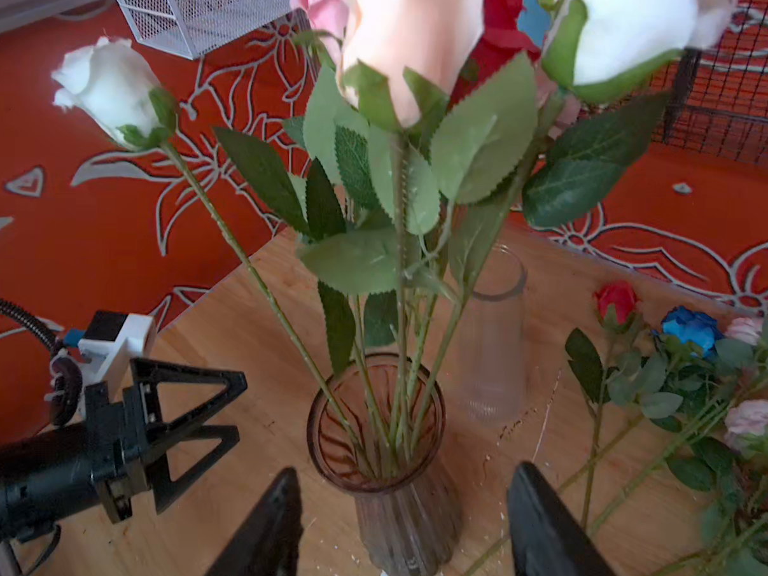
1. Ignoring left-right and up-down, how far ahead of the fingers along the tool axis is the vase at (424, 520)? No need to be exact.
0.15 metres
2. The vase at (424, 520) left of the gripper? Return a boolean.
false
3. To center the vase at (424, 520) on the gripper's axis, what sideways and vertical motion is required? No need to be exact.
0.02 metres right; 0.25 metres down
